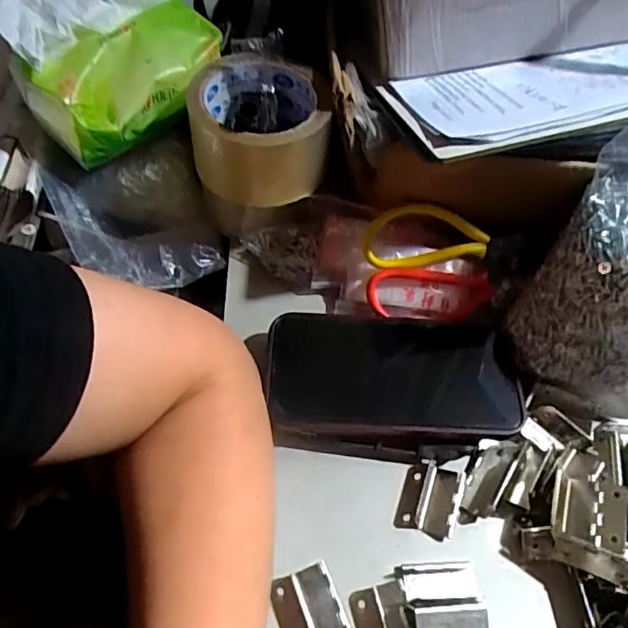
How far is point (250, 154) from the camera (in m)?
0.343
